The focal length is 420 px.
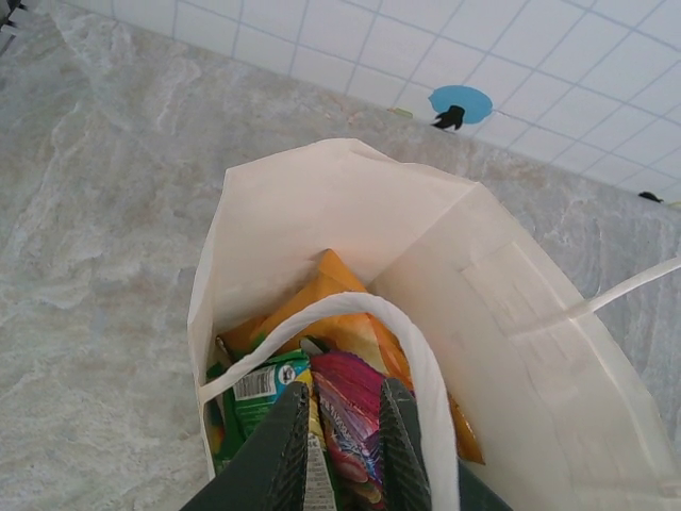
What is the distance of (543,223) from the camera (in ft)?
1.860

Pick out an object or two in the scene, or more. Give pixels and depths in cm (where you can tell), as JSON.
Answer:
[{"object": "purple-pink packet", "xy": [356, 410]}, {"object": "green packet", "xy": [255, 389], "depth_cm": 25.6}, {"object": "bag", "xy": [319, 202], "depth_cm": 20.1}]

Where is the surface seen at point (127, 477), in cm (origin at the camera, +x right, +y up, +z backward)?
(-16.2, -16.8, -31.5)

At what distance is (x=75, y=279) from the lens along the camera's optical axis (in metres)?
0.359

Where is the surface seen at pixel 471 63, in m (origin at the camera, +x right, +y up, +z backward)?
(0.164, 0.240, -0.513)

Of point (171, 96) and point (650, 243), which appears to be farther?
point (650, 243)

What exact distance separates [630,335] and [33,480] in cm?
64.3

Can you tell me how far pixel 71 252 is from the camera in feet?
1.204

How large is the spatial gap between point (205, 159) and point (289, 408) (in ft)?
1.350

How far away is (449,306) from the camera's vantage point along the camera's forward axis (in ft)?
0.756

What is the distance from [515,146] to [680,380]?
0.380m

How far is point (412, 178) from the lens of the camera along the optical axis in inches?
7.04

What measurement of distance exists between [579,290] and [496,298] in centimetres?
41.3

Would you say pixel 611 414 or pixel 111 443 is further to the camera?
pixel 111 443

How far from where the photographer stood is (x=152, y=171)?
0.421m

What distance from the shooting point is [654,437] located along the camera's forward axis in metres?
0.161

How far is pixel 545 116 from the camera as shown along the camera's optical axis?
572 mm

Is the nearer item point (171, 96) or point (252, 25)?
point (171, 96)
